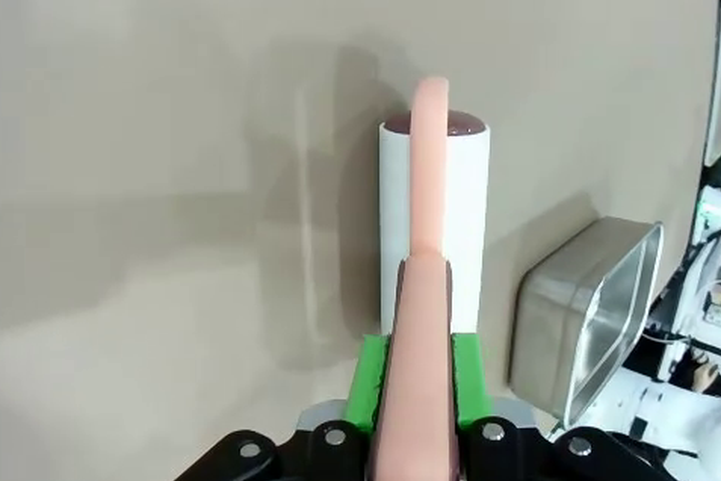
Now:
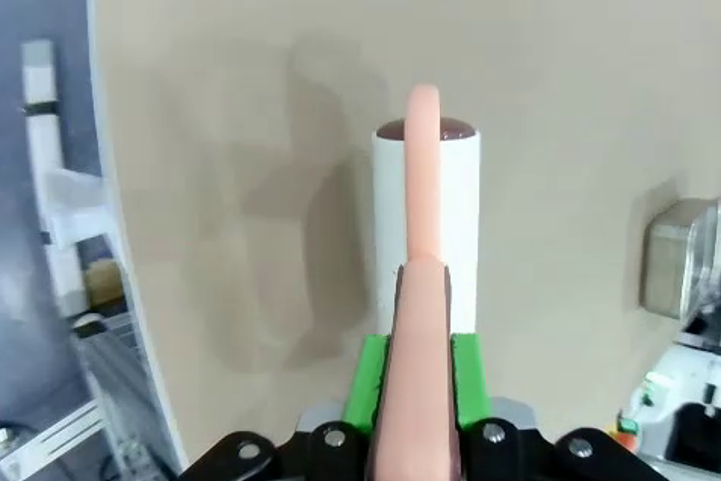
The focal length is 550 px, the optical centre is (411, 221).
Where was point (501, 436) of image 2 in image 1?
on the gripper
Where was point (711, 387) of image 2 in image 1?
[640, 422]
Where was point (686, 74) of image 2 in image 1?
[626, 30]
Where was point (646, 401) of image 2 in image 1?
hidden
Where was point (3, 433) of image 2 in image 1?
out of view
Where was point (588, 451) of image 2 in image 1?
on the gripper
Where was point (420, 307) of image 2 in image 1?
moved
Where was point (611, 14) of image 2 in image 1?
out of view
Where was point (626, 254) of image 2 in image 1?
hidden
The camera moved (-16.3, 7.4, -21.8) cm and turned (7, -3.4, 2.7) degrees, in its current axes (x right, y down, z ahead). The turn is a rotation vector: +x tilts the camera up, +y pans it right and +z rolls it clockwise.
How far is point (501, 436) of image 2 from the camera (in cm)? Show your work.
Same point in image 1: it moves with the camera, so can't triangulate
Estimated depth ≈ 10.6 cm
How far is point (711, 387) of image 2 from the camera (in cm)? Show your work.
Same point in image 1: (640, 422)
Lens distortion: too large to triangulate
Estimated depth ≈ 97.4 cm
